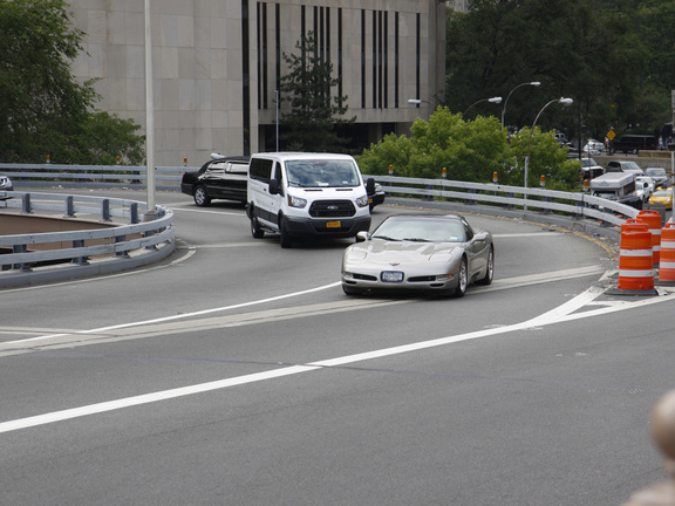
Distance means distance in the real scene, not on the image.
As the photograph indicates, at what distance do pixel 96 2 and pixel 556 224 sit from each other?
4393 cm

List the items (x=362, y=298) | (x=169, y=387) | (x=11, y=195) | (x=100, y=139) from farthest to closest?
(x=100, y=139) > (x=11, y=195) > (x=362, y=298) > (x=169, y=387)

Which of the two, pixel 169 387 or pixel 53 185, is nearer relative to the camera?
pixel 169 387

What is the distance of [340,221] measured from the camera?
2442 centimetres

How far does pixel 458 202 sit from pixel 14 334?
2882cm

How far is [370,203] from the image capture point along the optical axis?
113 feet

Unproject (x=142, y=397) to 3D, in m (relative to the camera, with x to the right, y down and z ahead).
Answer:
(-1.64, 1.22, 8.61)

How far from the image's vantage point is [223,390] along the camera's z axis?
29.2 ft

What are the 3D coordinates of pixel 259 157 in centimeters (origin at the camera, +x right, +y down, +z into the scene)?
(-203, -248, 2654)

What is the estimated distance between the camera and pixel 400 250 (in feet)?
53.0

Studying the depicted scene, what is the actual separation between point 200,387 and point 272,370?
947mm

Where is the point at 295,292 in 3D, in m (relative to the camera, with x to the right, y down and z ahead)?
(-0.69, 0.65, 16.95)

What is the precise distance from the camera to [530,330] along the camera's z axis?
488 inches

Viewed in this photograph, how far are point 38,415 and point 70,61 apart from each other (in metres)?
61.8

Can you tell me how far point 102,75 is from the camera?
67.2 m

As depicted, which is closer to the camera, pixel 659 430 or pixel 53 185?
pixel 659 430

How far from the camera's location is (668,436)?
5.04ft

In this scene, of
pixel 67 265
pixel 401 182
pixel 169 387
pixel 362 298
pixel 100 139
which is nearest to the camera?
pixel 169 387

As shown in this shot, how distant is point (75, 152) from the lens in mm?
54366

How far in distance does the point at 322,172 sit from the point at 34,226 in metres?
10.7

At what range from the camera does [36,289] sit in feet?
57.7

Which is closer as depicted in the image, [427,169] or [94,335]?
[94,335]

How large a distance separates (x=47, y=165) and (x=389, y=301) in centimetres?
3359
